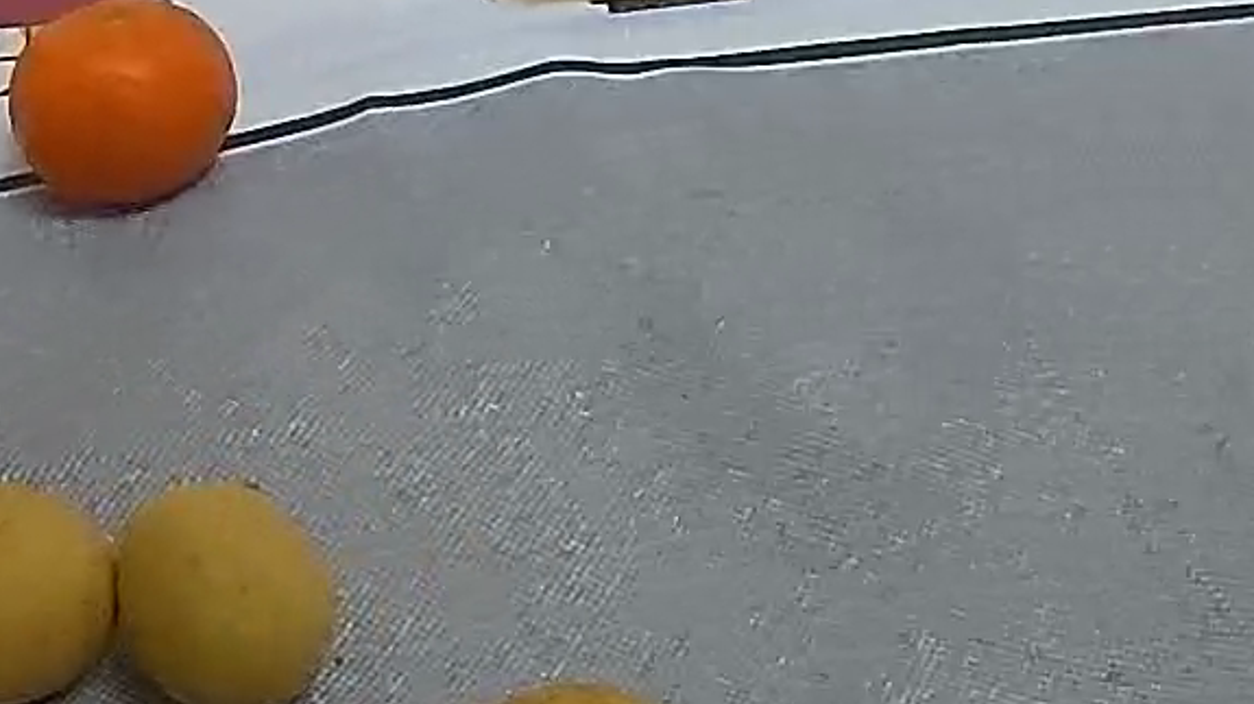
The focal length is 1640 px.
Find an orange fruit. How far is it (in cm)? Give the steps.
Pixel: (118, 101)
Edges: (14, 129), (234, 74)
Span in the image = sqrt((234 - 14)^2 + (129 - 74)^2) = 227 px
Actual span: about 3.8 cm
Depth = focal length * actual span / span in the image = 1640 * 3.8 / 227 = 27.5 cm
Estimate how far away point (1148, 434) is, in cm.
21.7
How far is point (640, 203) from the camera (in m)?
0.26
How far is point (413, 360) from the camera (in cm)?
23.1
